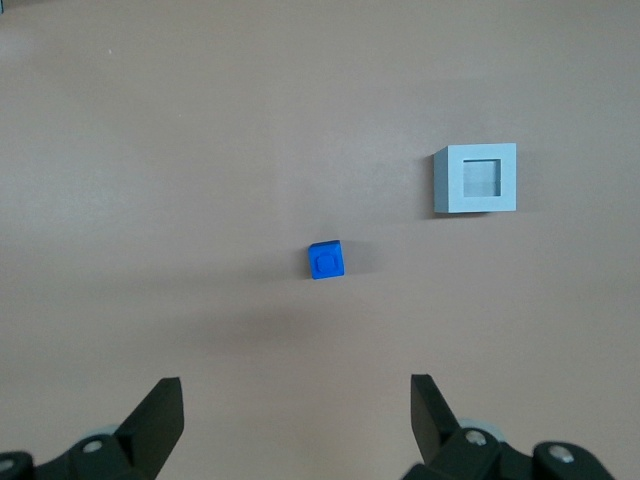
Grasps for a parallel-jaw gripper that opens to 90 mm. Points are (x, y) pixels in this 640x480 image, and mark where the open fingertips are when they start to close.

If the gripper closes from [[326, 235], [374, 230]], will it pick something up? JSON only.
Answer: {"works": false, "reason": "slips"}

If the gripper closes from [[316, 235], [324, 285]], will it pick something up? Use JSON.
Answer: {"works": true}

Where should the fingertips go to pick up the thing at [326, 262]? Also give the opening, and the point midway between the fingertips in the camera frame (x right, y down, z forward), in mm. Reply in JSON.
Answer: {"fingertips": [[304, 263], [349, 256]], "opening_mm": 67, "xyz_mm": [4, 28, 564]}

